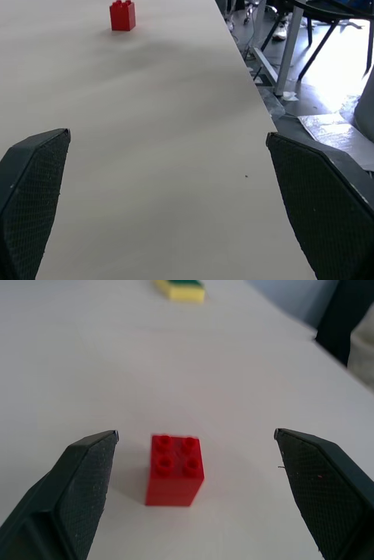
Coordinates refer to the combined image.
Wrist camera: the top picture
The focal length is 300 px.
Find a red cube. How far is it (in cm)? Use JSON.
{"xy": [123, 15], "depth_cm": 46.1}
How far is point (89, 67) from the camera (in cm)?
36.7
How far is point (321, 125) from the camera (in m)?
1.224
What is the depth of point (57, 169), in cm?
8.9
